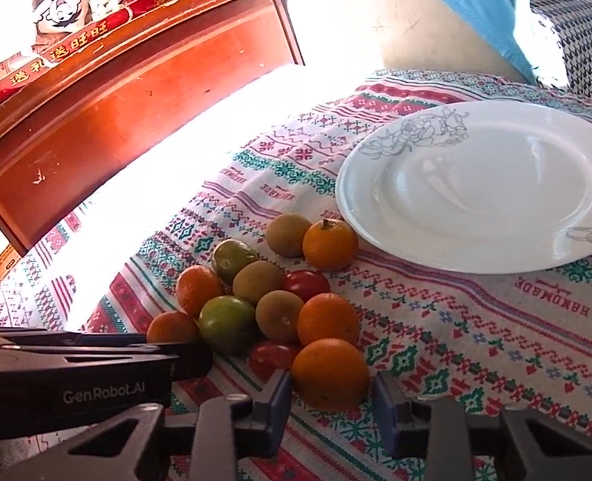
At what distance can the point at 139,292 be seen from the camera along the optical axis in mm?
277

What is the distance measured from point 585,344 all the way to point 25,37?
0.701 meters

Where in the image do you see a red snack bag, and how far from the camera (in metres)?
[58, 0], 0.452 metres

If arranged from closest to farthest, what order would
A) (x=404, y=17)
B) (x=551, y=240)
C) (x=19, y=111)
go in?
(x=551, y=240)
(x=19, y=111)
(x=404, y=17)

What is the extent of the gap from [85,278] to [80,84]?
0.719 ft

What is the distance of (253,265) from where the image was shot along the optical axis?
225 mm

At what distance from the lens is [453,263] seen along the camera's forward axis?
0.184 metres

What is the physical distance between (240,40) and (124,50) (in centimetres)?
15.8

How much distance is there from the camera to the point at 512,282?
0.178 metres

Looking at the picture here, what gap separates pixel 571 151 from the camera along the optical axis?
0.759ft

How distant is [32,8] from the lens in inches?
16.92

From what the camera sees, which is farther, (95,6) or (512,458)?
(95,6)

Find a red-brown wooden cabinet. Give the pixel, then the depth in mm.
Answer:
(118, 103), 416 mm

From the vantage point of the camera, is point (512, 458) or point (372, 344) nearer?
point (512, 458)

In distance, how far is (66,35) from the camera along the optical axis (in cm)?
49.0

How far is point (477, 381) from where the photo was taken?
0.493 ft

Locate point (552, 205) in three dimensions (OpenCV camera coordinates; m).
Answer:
(0.148, -0.024, 0.203)

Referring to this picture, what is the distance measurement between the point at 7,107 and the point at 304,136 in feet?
1.028

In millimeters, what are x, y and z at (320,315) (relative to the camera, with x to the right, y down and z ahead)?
(11, 33, 177)
